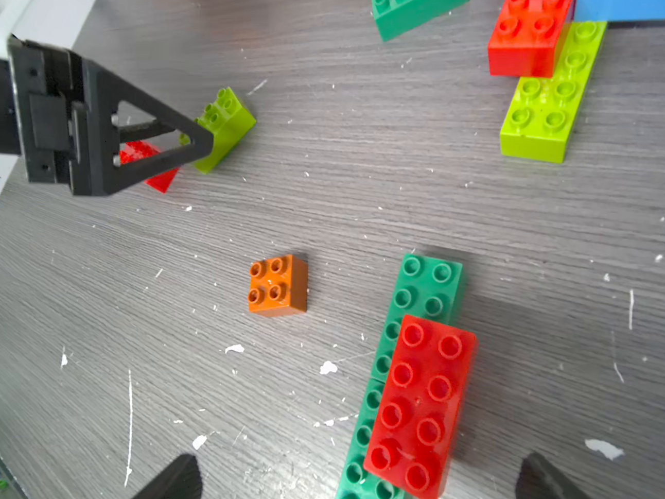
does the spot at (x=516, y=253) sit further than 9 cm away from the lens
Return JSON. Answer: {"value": true}
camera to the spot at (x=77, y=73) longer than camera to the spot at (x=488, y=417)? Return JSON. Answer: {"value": true}
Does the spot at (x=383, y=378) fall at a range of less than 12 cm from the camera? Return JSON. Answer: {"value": false}
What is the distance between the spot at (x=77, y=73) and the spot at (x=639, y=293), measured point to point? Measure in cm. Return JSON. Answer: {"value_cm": 31.5}
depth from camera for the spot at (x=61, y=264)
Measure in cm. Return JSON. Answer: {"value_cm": 41.0}
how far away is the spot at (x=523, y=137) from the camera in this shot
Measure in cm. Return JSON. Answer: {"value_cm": 17.0}
